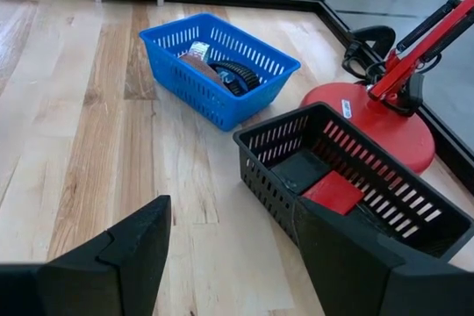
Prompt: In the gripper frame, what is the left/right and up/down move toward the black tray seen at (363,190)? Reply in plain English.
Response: In gripper coordinates, pointing the fingers straight at the black tray seen at (363,190) calls for a shift of 134 mm to the right and 62 mm down.

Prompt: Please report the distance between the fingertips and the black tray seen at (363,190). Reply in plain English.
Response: From the fingertips, the distance to the black tray comes to 203 mm.

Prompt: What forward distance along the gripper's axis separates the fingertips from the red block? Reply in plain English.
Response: The forward offset of the red block from the gripper's fingertips along the gripper's pointing direction is 128 mm.

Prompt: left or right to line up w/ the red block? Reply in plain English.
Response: To center on the red block, the arm must translate right.

